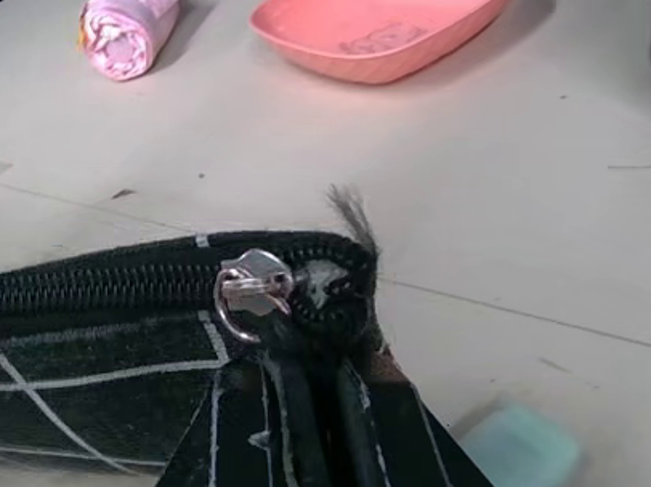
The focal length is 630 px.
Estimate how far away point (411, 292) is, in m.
0.24
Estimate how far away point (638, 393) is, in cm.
18.4
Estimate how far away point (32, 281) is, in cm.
9.6
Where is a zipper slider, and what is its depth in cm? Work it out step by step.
Pixel: (254, 282)
Endpoints: (220, 319), (284, 262)
Size in pixels = sqrt((284 - 220)**2 + (319 - 262)**2) = 86 px
Physical size ~ 1.2 cm
Depth = focal length * physical size / size in pixels = 630 * 1.2 / 86 = 8.8 cm
